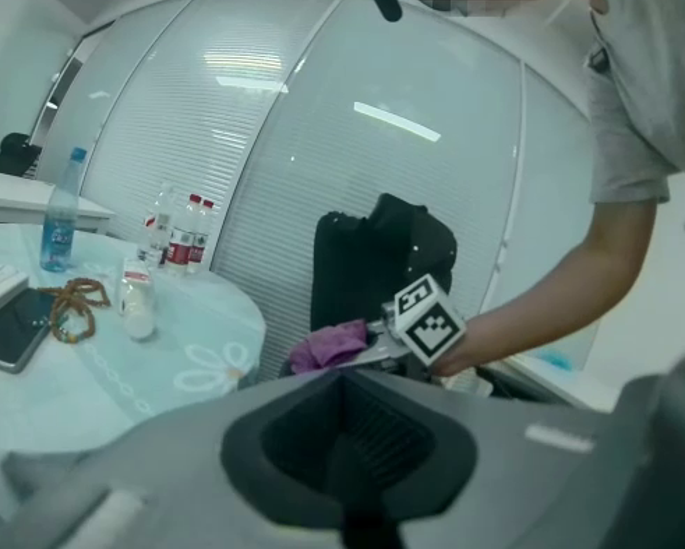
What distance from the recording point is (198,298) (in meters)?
0.427

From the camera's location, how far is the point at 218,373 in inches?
9.43

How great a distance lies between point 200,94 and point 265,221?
76.0 centimetres

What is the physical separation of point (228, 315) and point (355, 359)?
30.2 cm

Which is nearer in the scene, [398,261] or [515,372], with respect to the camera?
[398,261]

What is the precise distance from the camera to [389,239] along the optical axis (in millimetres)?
582

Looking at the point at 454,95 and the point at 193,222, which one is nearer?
the point at 193,222

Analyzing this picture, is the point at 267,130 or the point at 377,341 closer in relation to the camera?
the point at 377,341

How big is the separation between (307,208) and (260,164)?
0.895 feet

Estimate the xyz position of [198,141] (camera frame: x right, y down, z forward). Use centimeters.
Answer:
(-62.3, -58.1, 70.6)

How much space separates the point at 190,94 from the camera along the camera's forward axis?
676 mm

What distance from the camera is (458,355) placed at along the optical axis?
0.237 metres

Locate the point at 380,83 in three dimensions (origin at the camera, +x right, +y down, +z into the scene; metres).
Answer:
(0.178, -0.837, 0.723)

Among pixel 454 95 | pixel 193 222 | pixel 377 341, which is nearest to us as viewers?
pixel 377 341

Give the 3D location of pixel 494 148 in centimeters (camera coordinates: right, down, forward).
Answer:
(71.6, -57.5, 77.5)

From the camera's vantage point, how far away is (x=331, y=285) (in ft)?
1.802

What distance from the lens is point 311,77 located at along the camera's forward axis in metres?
0.707

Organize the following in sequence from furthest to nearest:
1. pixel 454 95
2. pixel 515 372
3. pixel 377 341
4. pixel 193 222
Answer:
pixel 454 95, pixel 515 372, pixel 193 222, pixel 377 341

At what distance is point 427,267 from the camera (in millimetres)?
621

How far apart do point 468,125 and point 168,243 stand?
49.17 inches

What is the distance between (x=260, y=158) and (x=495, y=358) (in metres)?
0.927

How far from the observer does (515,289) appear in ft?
2.741

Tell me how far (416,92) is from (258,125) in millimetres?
705
